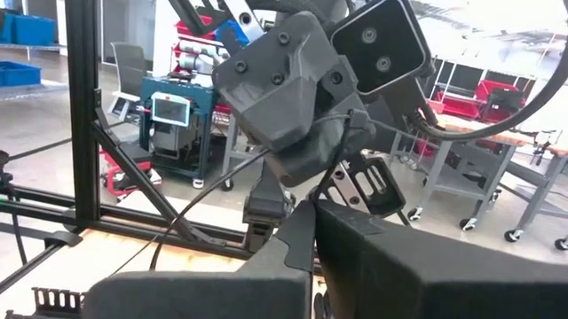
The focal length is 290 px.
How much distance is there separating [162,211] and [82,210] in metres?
0.17

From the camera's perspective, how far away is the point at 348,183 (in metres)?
0.18

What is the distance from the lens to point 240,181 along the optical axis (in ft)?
9.48

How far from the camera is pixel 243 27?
0.492ft

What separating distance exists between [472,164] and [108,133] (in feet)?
12.59

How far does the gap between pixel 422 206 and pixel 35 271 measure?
121.46 inches

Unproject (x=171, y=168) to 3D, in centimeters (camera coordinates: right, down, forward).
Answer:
(-104.5, 7.0, 264.4)

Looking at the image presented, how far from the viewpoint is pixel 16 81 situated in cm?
335.5

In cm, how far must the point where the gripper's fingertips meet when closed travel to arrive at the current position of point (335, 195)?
9.0

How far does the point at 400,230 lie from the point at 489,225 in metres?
3.85

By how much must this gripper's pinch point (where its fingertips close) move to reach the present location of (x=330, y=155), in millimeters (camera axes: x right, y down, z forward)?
(14, -22, 45)

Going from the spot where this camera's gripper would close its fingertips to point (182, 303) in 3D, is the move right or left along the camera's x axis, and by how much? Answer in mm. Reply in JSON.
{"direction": "left", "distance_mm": 24}

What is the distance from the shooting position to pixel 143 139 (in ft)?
8.46

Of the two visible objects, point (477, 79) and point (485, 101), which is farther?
point (477, 79)

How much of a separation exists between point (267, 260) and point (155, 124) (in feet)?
9.08

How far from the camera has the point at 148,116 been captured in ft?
8.12

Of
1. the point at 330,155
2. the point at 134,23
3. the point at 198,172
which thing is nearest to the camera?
the point at 330,155

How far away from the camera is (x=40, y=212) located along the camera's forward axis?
0.60 metres

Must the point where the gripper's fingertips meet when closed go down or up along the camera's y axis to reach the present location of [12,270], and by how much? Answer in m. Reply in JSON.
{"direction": "down", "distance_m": 0.171}

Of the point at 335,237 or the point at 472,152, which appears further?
the point at 472,152

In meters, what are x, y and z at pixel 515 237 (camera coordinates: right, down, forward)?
(2.351, 0.775, 2.896)

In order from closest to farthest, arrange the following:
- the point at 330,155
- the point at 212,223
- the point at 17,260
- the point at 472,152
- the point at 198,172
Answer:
the point at 330,155 → the point at 17,260 → the point at 212,223 → the point at 198,172 → the point at 472,152

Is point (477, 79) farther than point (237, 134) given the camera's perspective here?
Yes

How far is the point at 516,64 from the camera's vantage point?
4.43 metres

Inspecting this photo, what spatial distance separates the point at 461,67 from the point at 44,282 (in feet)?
17.29

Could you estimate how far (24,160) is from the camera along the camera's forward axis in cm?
239.6

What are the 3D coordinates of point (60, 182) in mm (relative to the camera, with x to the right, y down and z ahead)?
(-1751, 164, 2220)
